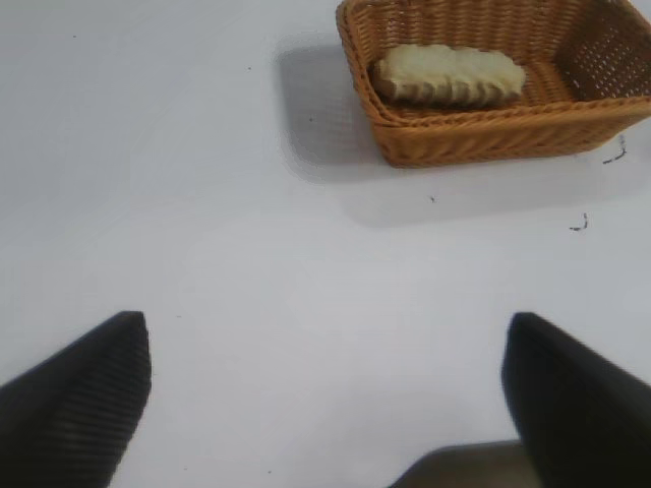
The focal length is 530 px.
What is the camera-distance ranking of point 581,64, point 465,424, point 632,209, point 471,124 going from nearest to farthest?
1. point 465,424
2. point 471,124
3. point 632,209
4. point 581,64

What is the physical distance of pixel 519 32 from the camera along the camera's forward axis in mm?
507

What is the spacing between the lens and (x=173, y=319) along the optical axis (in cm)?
35.7

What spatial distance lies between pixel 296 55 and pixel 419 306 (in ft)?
0.966

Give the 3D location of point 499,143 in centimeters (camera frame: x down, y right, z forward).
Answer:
(-6.8, 13.2, 41.4)

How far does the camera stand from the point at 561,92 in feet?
1.637

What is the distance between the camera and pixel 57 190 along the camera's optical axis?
420 mm

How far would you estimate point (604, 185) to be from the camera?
43.7 centimetres

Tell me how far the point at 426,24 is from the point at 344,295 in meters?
0.281

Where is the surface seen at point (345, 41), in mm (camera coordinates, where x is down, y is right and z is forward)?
(-152, 11, 422)

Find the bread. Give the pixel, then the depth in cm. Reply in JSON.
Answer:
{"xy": [449, 76], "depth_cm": 44.3}

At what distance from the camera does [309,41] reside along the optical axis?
539 millimetres

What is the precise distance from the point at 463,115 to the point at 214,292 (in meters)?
0.217

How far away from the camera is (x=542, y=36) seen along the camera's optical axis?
20.15 inches

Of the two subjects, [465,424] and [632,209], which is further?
[632,209]

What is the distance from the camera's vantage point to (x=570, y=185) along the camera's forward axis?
435 mm

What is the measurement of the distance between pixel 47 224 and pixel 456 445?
33.0 centimetres

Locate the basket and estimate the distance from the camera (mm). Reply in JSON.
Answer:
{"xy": [488, 142], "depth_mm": 408}

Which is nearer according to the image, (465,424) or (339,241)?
(465,424)
